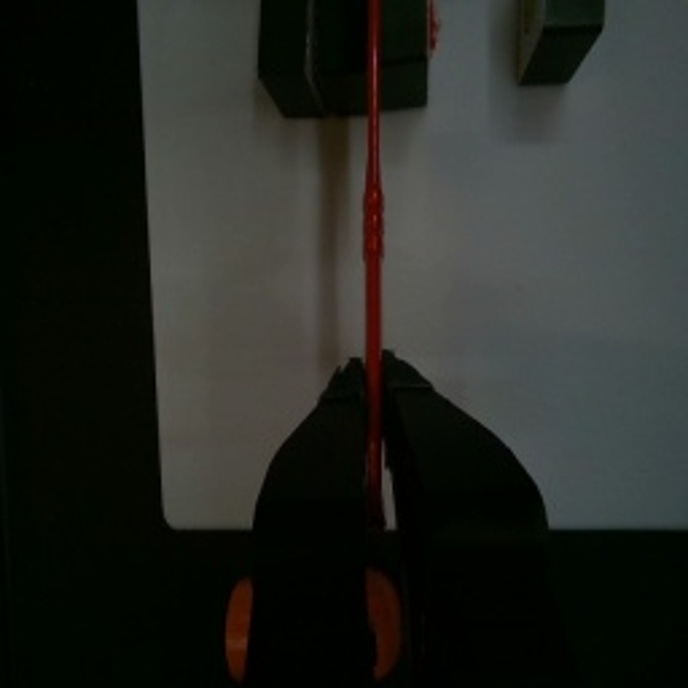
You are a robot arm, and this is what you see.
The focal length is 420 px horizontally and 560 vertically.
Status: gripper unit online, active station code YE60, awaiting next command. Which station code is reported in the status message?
Station code YE60.
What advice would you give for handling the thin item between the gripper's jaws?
Hold it with gentle, steady pressure so that it neither bends nor slips.
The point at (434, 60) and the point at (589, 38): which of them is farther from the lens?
The point at (434, 60).
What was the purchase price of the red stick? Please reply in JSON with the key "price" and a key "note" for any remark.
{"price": null, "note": "The price cannot be determined from the photo."}
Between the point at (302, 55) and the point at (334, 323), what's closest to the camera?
The point at (302, 55).
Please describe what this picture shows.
In a dimly lit scene, a black gripper holds a thin red stick over a white surface, with dark green block-like objects near the top.
